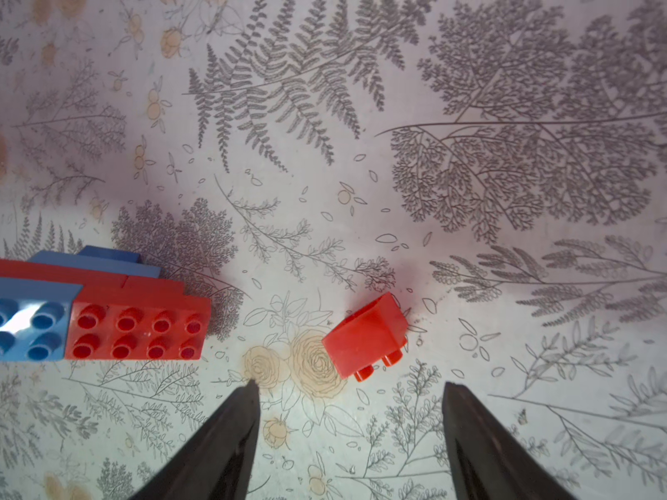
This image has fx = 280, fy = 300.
measured depth of the surface at (x=372, y=245)	0.15 metres
estimated depth of the surface at (x=200, y=461)	0.06 metres
the surface at (x=136, y=220) depth value	0.22 metres
estimated 3D distance, the surface at (x=400, y=100) to the surface at (x=298, y=291)	0.11 metres
direct distance the surface at (x=174, y=440)–the surface at (x=372, y=245)	0.20 metres
distance the surface at (x=665, y=426) to the surface at (x=200, y=461)	0.17 metres
depth at the surface at (x=665, y=426)	0.11 metres
